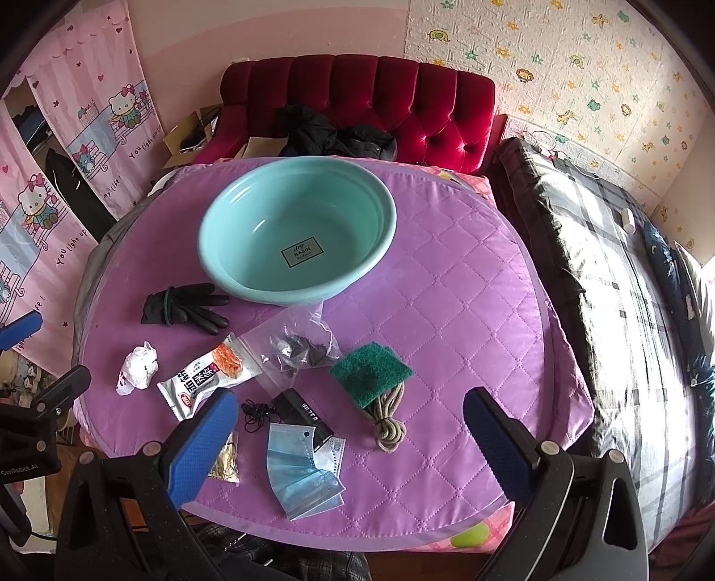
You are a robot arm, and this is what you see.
The depth at the surface at (536, 170) is 89 cm.
Looking at the surface at (488, 145) and the surface at (136, 271), the camera sits closer to the surface at (136, 271).
The depth of the surface at (264, 130) is 101 cm.
The surface at (488, 145) lies at a distance from the surface at (136, 271) of about 151 cm.
Between the surface at (261, 218) and the surface at (214, 336), the one that lies farther from the camera is the surface at (261, 218).
